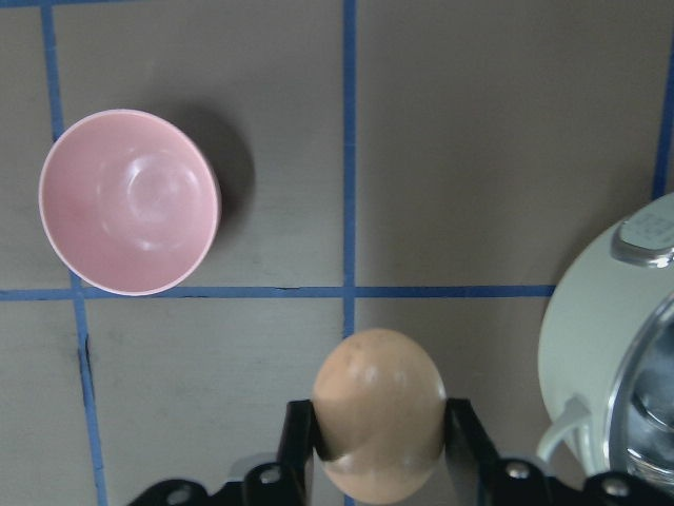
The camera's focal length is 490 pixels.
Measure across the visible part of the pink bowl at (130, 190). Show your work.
Real span ≈ 13.8 cm
Edges: (62, 135), (194, 268)
Span in the image = sqrt((194 - 62)^2 + (268 - 135)^2) = 187 px
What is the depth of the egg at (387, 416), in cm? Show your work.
Real span ≈ 4.0 cm
Edges: (316, 416), (443, 416)
Span in the image = 443 - 316 = 127 px
Depth = focal length * real span / span in the image = 490 * 4.0 / 127 = 15.4 cm
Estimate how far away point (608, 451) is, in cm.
28.1
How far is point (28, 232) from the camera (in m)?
0.427
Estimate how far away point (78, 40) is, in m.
0.392
